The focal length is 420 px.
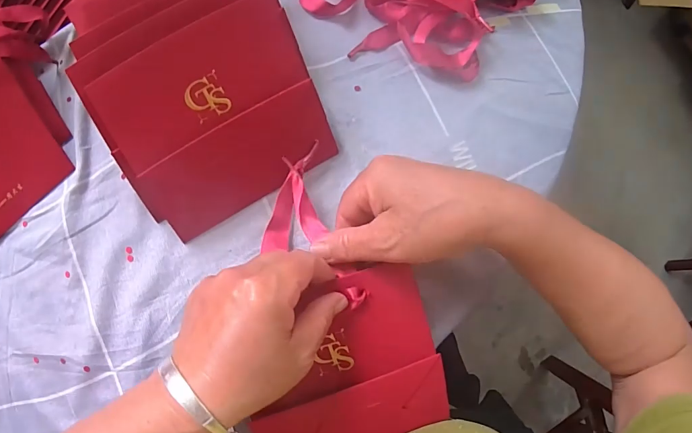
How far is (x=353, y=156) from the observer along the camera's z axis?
0.32m

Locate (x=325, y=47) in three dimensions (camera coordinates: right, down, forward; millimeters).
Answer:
(-16, -149, 346)

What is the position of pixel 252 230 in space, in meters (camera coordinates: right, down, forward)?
(-0.069, 0.011, 0.303)

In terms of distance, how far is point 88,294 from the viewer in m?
0.28

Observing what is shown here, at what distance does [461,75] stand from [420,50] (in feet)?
0.14

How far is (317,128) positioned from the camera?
0.30 metres

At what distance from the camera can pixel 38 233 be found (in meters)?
0.28

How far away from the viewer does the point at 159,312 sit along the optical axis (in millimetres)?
280

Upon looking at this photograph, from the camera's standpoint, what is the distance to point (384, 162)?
258 mm

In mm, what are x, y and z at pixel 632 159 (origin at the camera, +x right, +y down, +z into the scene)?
(1304, -270, 1533)

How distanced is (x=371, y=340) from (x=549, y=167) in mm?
229

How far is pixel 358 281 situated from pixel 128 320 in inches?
6.94

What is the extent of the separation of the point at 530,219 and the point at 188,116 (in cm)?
22.5

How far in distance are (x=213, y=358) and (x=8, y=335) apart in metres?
0.23

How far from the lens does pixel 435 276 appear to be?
11.45 inches

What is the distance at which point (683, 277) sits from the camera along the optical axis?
55.90 inches

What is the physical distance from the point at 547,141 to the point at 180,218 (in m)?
0.33

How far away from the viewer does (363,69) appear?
34.5 cm
